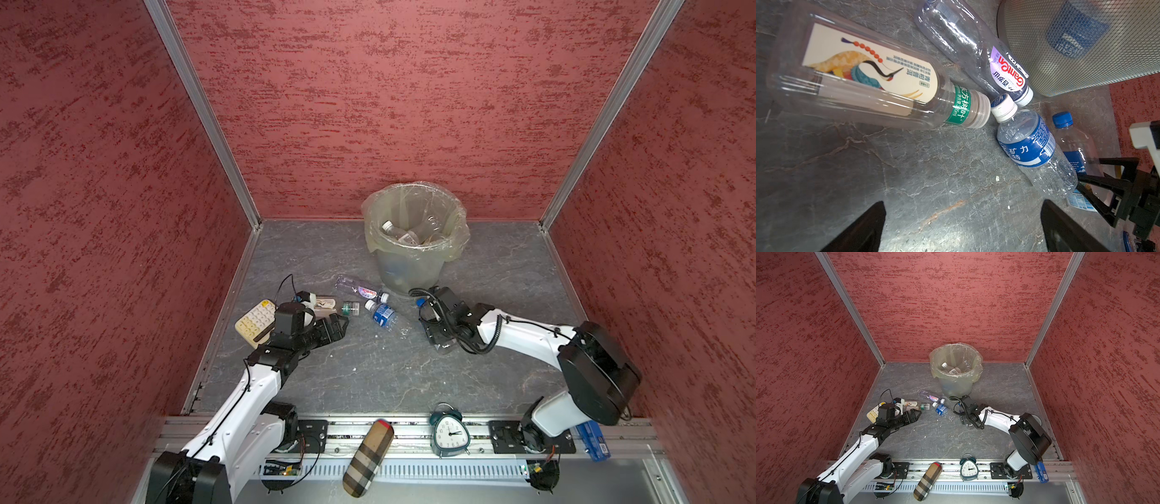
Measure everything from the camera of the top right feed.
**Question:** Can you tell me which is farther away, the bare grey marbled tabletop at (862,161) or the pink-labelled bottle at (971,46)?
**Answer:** It's the pink-labelled bottle.

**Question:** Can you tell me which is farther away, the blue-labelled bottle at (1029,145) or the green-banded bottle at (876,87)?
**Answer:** It's the blue-labelled bottle.

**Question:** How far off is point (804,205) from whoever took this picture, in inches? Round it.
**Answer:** Point (804,205) sits about 5 inches away.

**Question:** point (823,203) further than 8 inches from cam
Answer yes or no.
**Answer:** no

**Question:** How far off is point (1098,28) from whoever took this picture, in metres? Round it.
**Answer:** Close to 0.17 metres.

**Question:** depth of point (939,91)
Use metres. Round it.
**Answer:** 0.13 metres from the camera.

